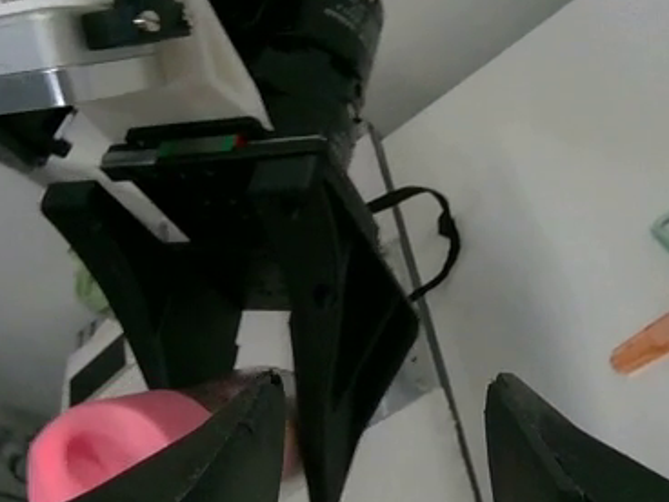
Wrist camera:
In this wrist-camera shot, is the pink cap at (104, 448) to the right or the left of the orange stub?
left
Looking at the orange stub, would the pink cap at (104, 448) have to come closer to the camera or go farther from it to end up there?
farther
